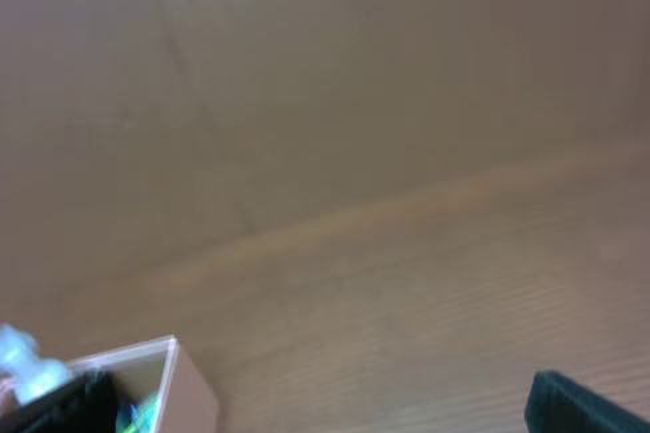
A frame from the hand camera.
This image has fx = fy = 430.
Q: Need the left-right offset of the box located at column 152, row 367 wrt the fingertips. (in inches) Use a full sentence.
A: Measured sideways from the fingers, the position of the box is 6.4 in to the left.
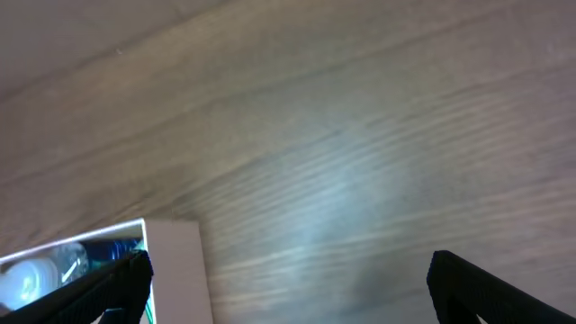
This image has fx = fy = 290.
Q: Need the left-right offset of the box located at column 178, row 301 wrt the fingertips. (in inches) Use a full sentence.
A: Measured sideways from the fingers, the position of the box is 4.1 in to the left.
